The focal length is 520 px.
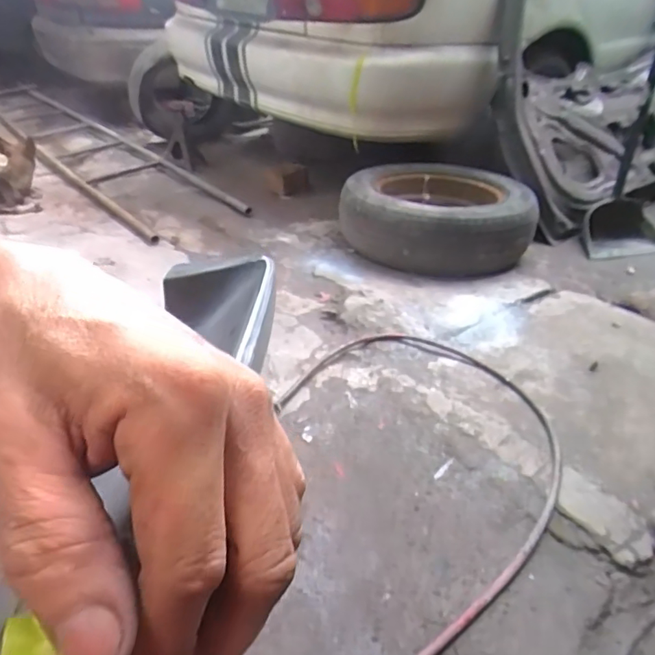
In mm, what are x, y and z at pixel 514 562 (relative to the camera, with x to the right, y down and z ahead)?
(270, 340, 753)

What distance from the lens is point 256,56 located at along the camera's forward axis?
1.799 meters

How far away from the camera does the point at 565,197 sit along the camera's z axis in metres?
1.767

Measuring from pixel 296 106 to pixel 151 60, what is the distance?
1.209 metres

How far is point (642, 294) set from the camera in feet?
4.865

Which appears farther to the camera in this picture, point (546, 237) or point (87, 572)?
point (546, 237)

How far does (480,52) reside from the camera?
1613 mm

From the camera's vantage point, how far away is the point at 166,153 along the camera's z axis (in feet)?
7.989

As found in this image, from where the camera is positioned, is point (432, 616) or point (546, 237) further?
point (546, 237)

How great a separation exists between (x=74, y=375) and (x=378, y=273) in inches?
53.05

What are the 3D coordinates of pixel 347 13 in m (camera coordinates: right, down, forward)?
(0.060, -0.959, 1.589)

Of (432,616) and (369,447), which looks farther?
(369,447)

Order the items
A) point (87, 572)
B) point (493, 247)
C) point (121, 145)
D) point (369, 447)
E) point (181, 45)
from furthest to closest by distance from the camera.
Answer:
1. point (121, 145)
2. point (181, 45)
3. point (493, 247)
4. point (369, 447)
5. point (87, 572)

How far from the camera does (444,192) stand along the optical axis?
5.590 feet

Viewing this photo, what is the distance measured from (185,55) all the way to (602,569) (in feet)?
7.486

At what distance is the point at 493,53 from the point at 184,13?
1346mm

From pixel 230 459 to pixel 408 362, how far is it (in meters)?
0.988

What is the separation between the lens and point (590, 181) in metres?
1.787

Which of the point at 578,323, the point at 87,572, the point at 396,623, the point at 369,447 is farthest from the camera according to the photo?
the point at 578,323

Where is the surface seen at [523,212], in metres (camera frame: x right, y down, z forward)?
(0.535, -0.314, 1.420)

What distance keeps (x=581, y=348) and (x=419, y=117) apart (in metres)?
0.968

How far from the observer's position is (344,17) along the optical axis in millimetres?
1609

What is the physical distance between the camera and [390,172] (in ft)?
5.632
